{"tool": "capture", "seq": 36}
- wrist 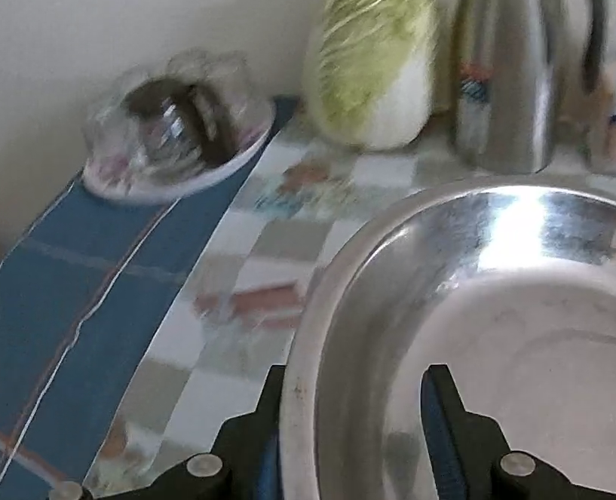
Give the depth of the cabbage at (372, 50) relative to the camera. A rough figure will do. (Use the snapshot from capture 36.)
0.41 metres.

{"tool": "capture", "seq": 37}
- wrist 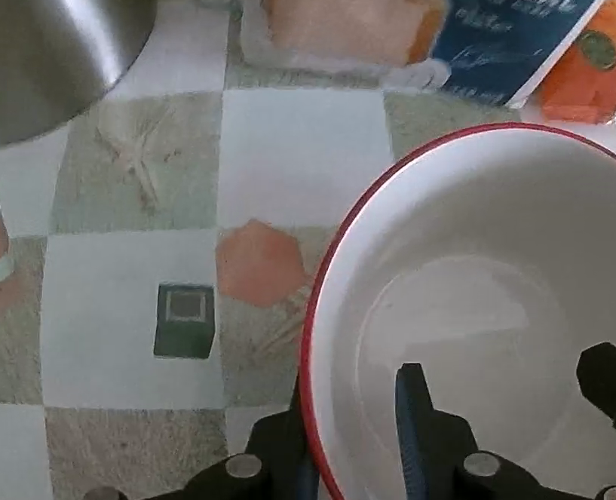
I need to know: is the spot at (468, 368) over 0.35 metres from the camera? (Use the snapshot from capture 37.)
No.

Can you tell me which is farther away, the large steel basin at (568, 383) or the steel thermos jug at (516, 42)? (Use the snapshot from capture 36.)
The steel thermos jug.

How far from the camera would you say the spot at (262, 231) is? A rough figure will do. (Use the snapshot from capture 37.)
0.16 metres.

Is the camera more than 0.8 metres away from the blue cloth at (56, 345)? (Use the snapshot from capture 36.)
No.

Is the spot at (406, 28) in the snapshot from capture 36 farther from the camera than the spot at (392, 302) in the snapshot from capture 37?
Yes.

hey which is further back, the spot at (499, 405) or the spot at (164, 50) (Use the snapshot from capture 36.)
The spot at (164, 50).

